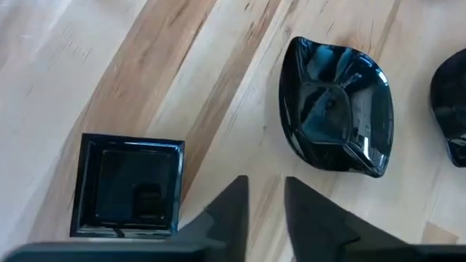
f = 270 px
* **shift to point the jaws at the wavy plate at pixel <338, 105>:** Right 2 inches; up 1 inch.
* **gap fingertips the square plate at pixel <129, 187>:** 4 inches.
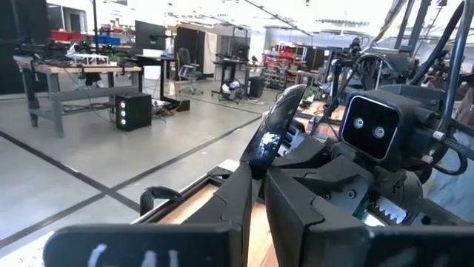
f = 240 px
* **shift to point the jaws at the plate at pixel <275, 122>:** Right 0 inches; up 1 inch.
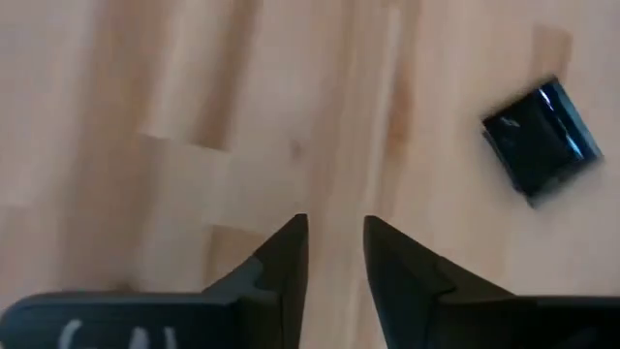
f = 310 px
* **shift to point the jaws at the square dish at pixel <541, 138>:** Right 5 inches; up 0 inches.
